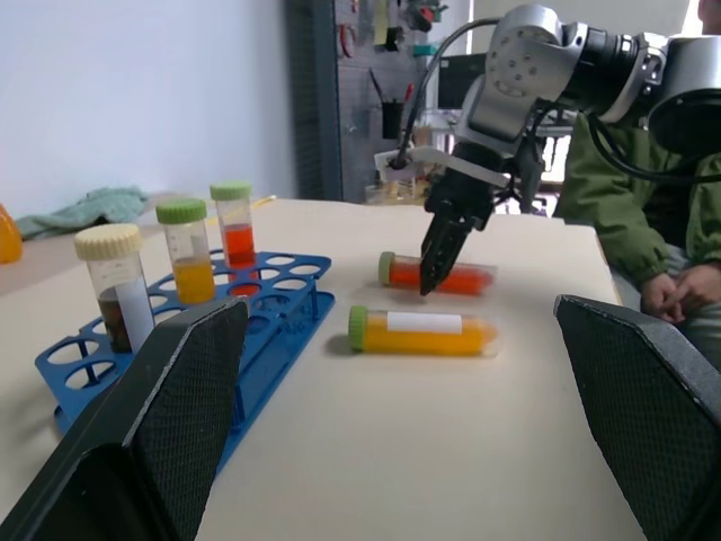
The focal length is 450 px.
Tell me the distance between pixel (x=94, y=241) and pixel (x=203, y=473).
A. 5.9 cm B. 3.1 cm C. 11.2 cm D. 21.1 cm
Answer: D
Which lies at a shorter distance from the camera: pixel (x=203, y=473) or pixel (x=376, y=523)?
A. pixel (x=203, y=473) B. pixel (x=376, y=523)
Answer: A
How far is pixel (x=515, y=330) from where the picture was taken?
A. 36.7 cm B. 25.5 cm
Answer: A
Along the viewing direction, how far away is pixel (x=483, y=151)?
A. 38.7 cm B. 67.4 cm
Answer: A
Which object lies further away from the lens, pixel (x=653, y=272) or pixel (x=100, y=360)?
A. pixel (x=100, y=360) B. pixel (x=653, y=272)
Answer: B
